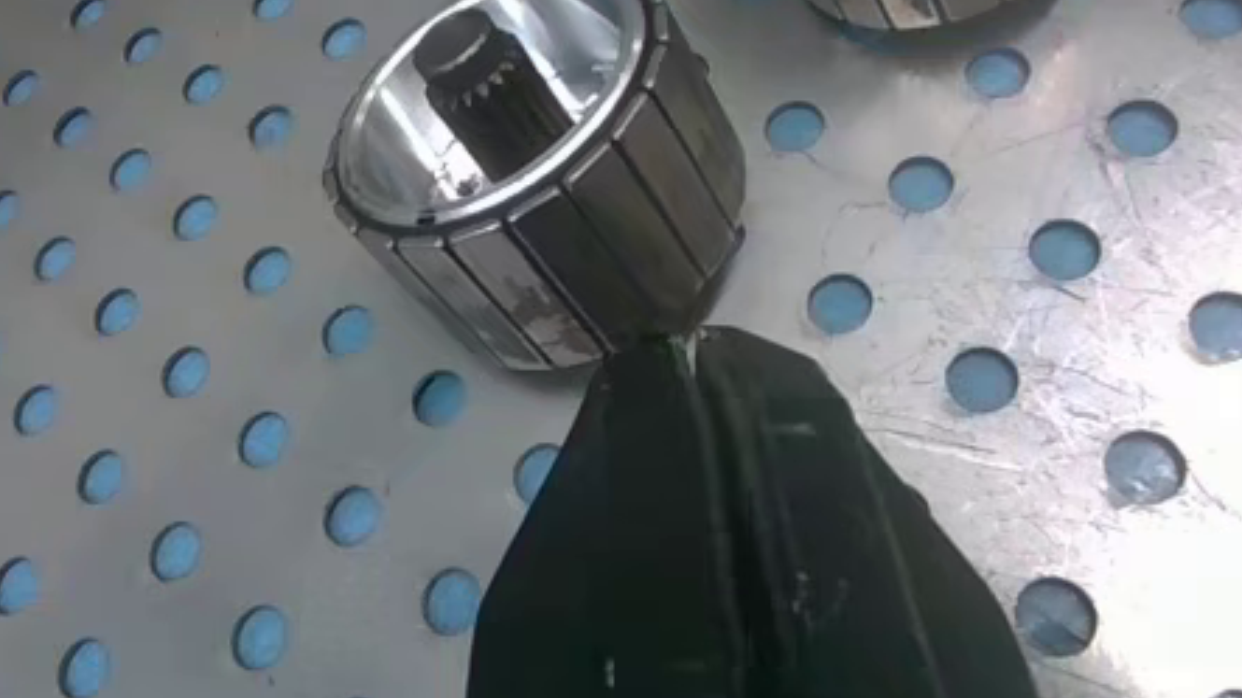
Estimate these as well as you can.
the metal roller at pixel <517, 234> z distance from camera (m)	0.100
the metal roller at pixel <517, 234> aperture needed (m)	0.037
